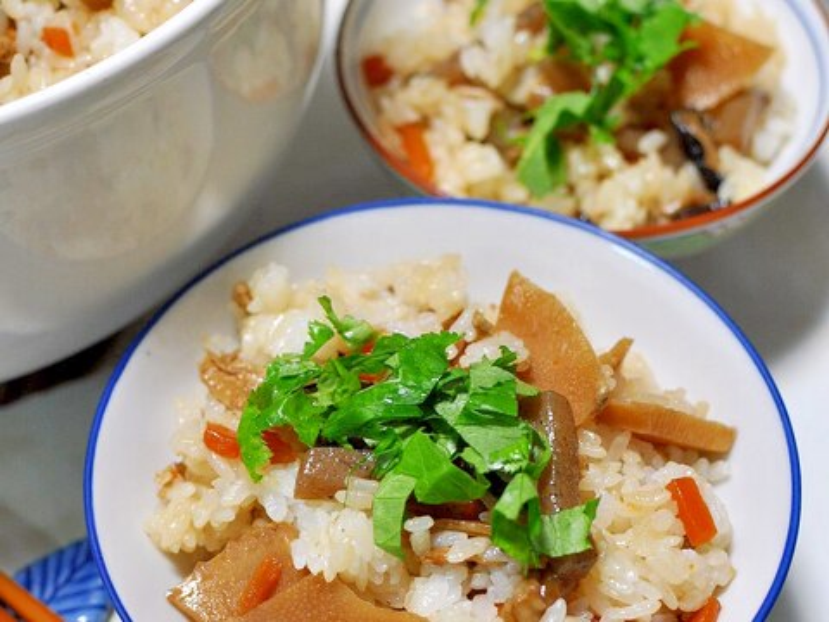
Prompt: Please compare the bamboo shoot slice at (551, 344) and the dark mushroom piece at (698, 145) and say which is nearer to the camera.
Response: The bamboo shoot slice.

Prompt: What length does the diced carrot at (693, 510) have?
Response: 1 cm.

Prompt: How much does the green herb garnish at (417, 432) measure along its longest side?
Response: 6 cm.

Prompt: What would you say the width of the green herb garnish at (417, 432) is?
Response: 3 cm.

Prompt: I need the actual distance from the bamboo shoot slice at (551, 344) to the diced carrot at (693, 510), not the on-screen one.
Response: 4 cm.

